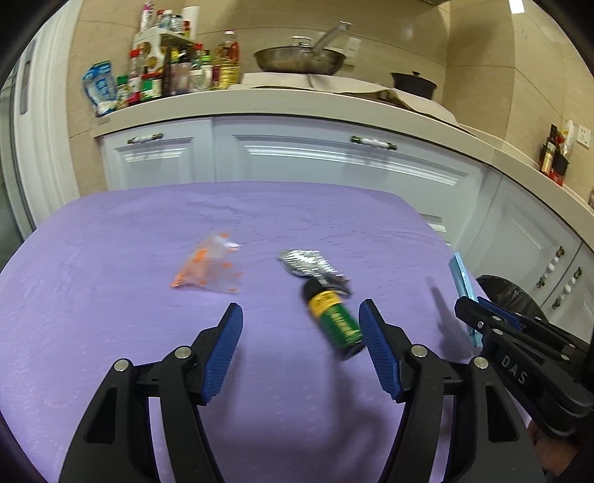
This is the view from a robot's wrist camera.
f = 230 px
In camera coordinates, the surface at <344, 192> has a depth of 15.0 inches.
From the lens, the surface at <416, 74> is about 22.6 inches away.
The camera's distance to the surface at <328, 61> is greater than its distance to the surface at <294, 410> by 16.0 inches.
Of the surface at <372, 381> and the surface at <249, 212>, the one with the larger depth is the surface at <249, 212>.
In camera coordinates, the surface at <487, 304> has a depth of 5.4 inches.
